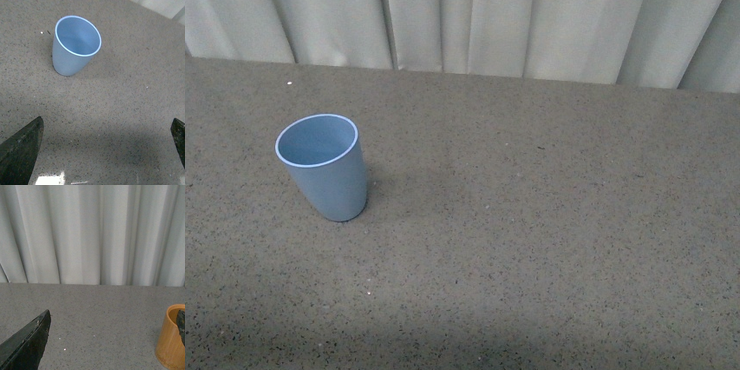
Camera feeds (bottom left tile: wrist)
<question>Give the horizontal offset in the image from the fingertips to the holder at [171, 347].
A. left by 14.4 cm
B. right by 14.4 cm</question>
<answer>B</answer>
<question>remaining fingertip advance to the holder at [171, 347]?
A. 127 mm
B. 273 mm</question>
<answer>A</answer>
